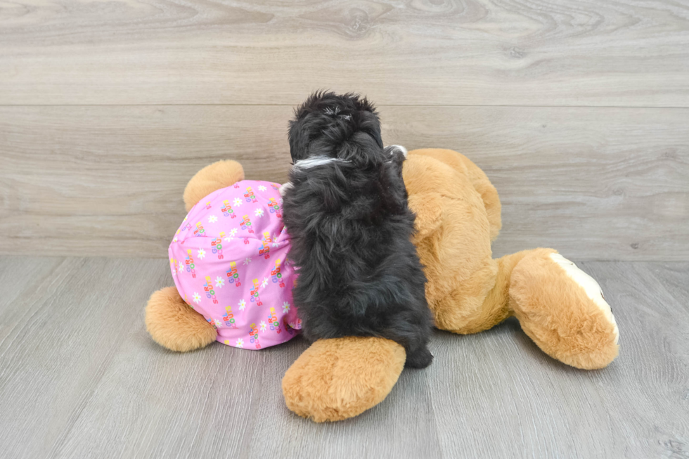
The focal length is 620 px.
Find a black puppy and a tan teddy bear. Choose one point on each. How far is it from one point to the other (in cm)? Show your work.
Black puppy: at (353, 229), depth ≈ 59.5 cm
Tan teddy bear: at (448, 293), depth ≈ 66.1 cm
Offset in the image plane ≈ 12.3 cm
Depth offset = 66.1 - 59.5 = 6.6 cm
Distance = √(offset in the image plane² + depth offset²) = √(12.3² + 6.6²) = 14.0 cm
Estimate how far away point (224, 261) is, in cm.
63.1
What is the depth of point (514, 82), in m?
0.761
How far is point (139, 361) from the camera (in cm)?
66.8
